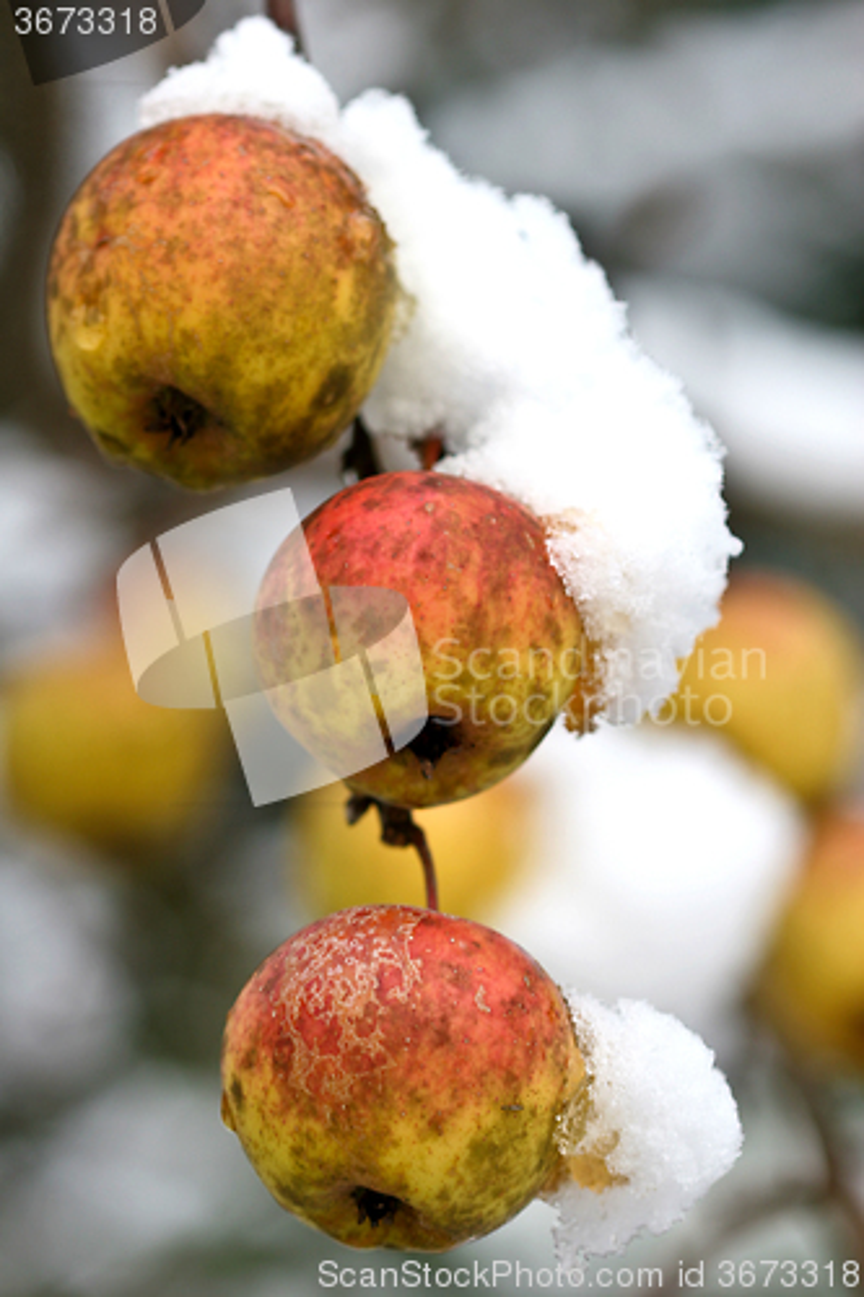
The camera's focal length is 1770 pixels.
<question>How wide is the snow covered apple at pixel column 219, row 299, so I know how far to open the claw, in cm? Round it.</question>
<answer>6</answer>
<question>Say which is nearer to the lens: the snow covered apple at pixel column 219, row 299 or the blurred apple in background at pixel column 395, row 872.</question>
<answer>snow covered apple</answer>
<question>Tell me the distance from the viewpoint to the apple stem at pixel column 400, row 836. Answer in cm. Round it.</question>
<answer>29</answer>
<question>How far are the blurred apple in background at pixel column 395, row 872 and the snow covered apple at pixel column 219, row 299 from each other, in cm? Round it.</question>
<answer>24</answer>
